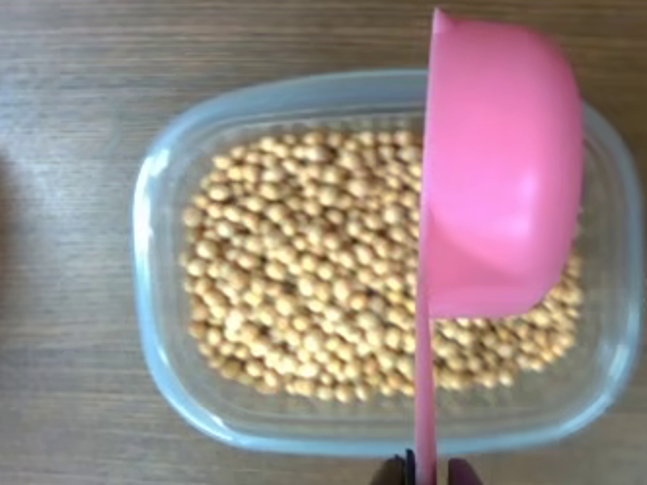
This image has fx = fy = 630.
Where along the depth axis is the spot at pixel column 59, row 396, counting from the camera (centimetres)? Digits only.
30.6

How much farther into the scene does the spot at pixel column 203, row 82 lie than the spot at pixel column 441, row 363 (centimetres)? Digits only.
5.7

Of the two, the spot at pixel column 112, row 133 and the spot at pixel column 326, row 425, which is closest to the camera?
spot at pixel column 326, row 425

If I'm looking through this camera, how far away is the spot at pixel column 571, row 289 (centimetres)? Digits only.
21.3

